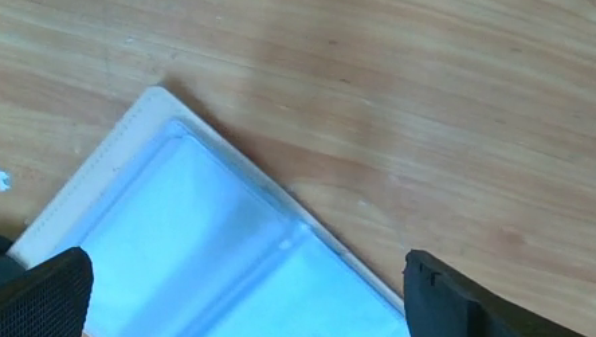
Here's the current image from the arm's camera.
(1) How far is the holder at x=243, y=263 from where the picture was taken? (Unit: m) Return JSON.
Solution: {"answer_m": 0.242}
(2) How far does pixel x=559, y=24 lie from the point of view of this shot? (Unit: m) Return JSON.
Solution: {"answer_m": 0.217}
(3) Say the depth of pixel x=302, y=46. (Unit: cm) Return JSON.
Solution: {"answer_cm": 21.9}
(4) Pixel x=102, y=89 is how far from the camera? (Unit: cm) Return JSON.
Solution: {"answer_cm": 22.4}
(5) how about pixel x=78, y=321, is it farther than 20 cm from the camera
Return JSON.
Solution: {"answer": false}
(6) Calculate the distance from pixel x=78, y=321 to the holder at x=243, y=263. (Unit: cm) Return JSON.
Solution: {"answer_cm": 11.1}
